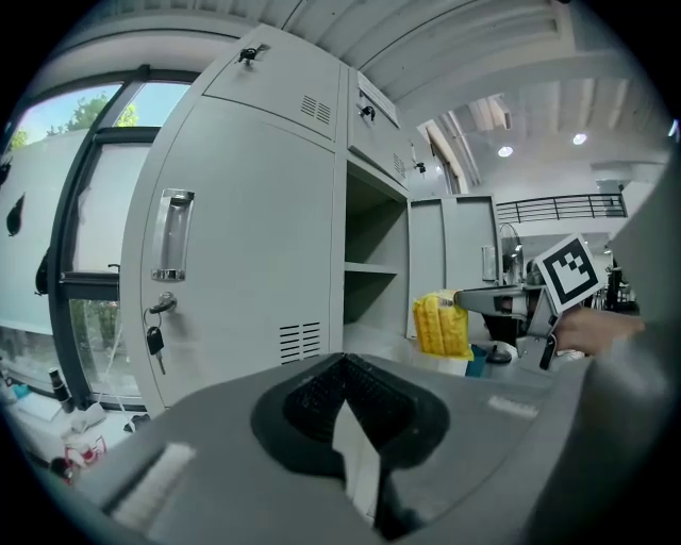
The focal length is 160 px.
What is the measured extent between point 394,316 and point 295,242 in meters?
0.396

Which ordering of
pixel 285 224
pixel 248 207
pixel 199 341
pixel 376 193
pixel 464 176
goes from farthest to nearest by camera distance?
1. pixel 464 176
2. pixel 376 193
3. pixel 285 224
4. pixel 248 207
5. pixel 199 341

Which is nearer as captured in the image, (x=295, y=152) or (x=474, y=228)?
(x=295, y=152)

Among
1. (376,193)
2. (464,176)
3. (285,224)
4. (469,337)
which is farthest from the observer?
(464,176)

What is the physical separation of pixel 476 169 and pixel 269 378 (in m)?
6.801

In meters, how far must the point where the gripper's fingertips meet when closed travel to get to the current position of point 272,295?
0.141

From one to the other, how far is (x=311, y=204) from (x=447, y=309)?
0.900ft

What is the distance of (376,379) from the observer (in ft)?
0.232

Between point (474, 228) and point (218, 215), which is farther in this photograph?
point (474, 228)

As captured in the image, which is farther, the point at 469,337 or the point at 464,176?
the point at 464,176

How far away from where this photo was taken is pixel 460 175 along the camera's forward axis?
4.156 m

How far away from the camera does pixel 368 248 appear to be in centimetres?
58.7

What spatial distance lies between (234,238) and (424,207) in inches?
18.89

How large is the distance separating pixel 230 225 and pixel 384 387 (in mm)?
221

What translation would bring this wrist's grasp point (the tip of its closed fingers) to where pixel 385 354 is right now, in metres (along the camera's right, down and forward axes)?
(0.100, 0.145, 0.254)

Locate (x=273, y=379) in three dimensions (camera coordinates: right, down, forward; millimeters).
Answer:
(-33, 51, 66)

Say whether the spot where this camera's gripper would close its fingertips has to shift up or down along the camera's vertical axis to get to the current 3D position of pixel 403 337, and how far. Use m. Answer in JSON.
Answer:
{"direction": "down", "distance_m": 0.139}

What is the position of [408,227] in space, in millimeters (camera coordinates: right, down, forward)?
(202, -144, 459)

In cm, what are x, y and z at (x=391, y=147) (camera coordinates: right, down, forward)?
(14.6, -37.6, 39.1)

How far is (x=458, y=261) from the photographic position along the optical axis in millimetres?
379

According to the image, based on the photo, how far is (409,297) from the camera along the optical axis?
45.0 cm

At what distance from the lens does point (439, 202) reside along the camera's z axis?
0.400m

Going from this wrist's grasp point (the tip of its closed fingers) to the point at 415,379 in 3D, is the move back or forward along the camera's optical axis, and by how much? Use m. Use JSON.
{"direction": "back", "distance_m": 0.047}

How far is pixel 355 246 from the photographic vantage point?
2.101ft

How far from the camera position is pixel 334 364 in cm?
9.2

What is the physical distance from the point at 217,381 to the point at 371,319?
1.603 feet

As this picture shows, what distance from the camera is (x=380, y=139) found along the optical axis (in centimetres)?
35.6
